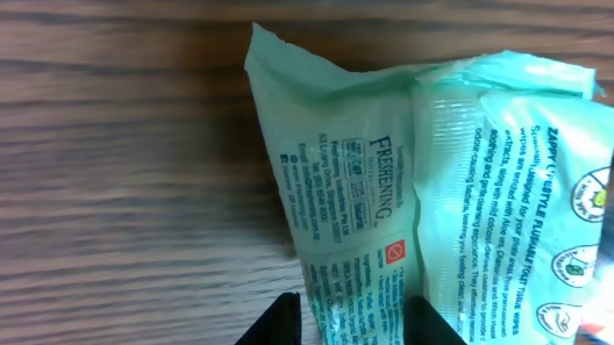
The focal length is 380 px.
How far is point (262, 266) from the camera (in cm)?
10.9
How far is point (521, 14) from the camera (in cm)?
9.4
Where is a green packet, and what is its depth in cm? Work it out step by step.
Location: (441, 159)
Opposite edges: (284, 204), (598, 237)
Size in the image = sqrt((598 - 284)^2 + (237 - 204)^2) = 316 px
True size: about 7.5 cm
Distance from the camera = focal length * true size / size in the image = 380 * 7.5 / 316 = 9.0 cm
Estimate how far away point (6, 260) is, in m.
0.097
